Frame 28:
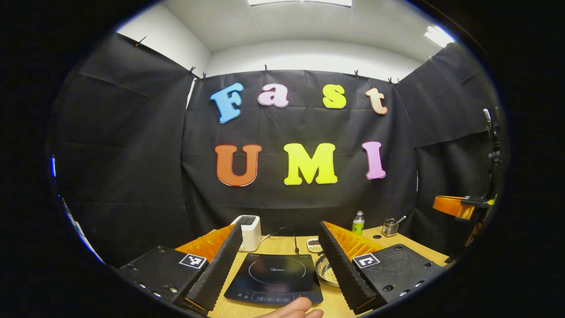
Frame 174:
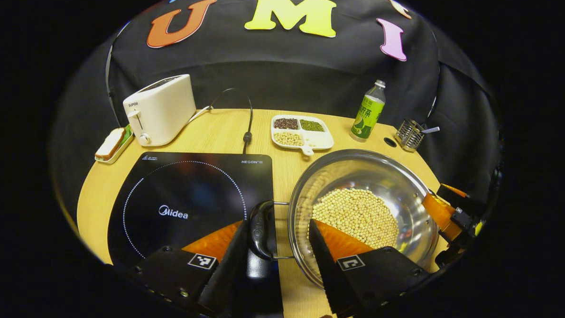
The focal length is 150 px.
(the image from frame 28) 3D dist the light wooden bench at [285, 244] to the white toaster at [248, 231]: 239 mm
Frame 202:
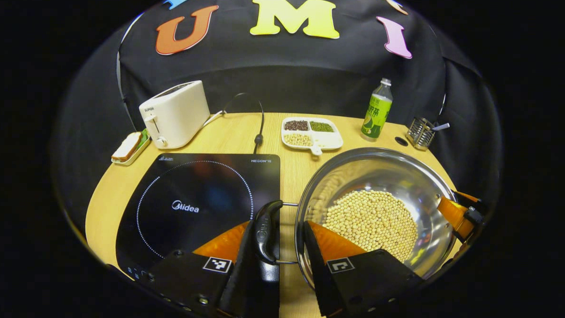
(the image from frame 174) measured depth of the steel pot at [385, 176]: 218 mm
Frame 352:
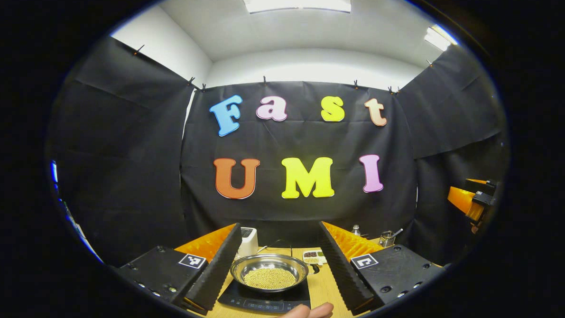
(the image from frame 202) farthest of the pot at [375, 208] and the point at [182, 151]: the point at [182, 151]
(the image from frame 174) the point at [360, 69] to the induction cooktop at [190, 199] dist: 671 mm
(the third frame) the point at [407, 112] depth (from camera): 463 mm
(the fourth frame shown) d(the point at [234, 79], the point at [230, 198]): 1724 mm
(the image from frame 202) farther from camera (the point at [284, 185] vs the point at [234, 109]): the point at [234, 109]
